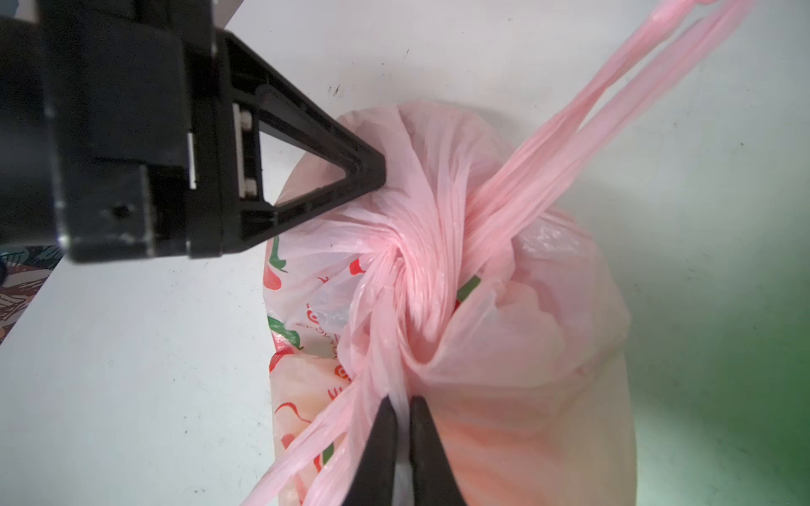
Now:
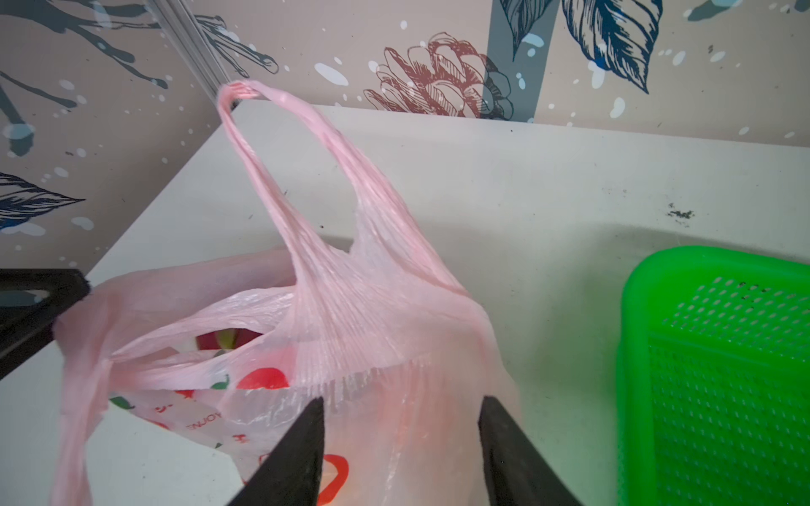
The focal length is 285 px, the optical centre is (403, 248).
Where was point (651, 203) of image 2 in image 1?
out of view
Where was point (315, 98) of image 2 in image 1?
out of view
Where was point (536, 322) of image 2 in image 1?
[732, 327]
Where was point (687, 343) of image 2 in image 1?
out of view
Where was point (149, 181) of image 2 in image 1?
hidden
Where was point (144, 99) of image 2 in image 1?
out of view
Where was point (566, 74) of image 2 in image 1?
out of view
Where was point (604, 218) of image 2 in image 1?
out of view
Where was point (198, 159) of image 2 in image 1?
hidden
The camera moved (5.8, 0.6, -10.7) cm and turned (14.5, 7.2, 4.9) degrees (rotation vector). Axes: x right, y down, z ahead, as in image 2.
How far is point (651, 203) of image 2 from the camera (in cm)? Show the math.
Match in image 1: out of view, so can't triangulate
Depth ≈ 36.4 cm
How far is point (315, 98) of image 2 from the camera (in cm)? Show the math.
Match in image 1: out of view, so can't triangulate
Depth ≈ 58.0 cm
